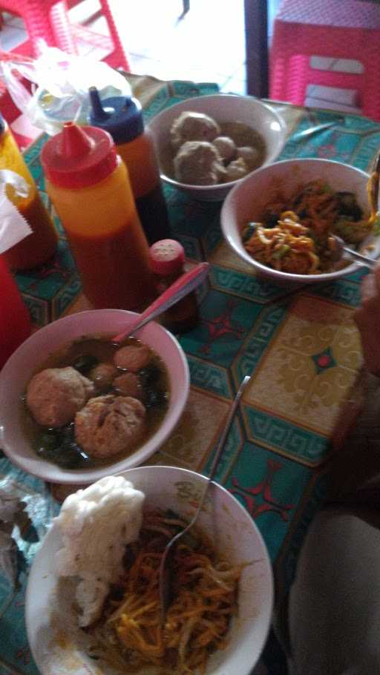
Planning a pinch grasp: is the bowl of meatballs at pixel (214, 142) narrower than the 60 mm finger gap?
No.

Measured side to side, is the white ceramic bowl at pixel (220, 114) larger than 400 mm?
No.

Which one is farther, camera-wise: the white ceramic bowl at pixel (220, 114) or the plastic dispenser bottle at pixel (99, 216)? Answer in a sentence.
Comparing the plastic dispenser bottle at pixel (99, 216) and the white ceramic bowl at pixel (220, 114), the more distant object is the white ceramic bowl.

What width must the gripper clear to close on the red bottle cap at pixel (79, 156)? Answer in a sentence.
To grasp the red bottle cap at pixel (79, 156), the gripper must open about 64 mm.

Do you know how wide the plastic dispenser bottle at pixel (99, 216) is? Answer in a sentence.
The real width of the plastic dispenser bottle at pixel (99, 216) is roughly 67 mm.

